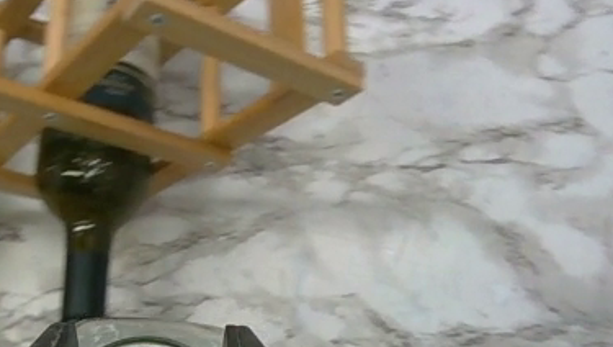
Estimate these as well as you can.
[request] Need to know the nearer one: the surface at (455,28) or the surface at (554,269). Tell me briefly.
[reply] The surface at (554,269).
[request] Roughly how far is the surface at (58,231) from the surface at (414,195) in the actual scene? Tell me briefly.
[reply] Roughly 25.9 cm.
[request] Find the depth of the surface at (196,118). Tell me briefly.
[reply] Close to 54.4 cm.
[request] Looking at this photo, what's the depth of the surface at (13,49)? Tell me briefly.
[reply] 58.3 cm from the camera.
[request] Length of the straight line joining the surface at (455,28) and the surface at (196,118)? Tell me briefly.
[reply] About 20.4 cm.
